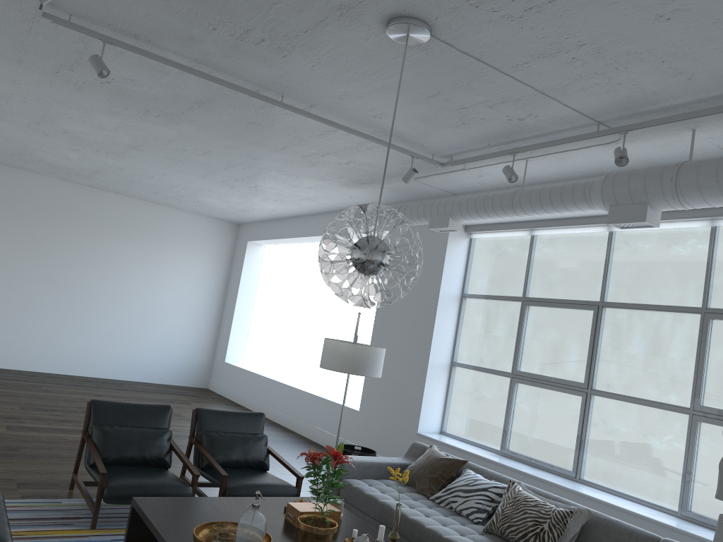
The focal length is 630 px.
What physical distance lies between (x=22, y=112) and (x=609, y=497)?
6732mm

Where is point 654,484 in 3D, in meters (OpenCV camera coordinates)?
(8.01, 5.84, 17.14)

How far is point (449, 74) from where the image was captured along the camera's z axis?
3.92 metres

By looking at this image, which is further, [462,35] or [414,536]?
[414,536]

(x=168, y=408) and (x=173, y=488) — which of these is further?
(x=168, y=408)

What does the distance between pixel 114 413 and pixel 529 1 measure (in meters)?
4.07

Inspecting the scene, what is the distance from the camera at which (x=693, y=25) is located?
9.67 feet

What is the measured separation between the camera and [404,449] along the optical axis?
6.86 metres

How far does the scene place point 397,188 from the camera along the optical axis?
7.11 metres

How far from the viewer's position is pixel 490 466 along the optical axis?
5801 mm

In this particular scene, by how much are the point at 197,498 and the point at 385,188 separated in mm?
4350

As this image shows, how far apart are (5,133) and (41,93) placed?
7.83ft

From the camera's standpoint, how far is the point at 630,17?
2965 mm

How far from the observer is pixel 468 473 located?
4.69 metres

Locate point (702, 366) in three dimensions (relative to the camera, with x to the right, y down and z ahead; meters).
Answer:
(2.56, 0.72, 4.70)

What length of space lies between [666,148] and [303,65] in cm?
266

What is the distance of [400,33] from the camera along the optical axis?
3431 millimetres

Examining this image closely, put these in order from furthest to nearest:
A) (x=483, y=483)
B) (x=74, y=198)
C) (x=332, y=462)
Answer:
(x=74, y=198) > (x=483, y=483) > (x=332, y=462)

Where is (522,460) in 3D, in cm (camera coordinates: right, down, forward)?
(152, 179, 592)

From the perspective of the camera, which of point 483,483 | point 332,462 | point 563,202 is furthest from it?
point 563,202

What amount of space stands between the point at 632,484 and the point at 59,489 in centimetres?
1593

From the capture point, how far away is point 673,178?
4.02 meters

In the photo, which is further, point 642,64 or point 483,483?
point 483,483
